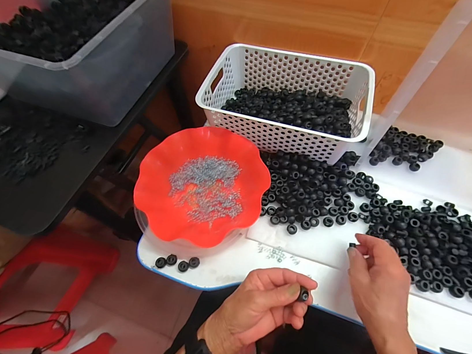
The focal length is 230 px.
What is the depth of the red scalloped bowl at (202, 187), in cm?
42.4
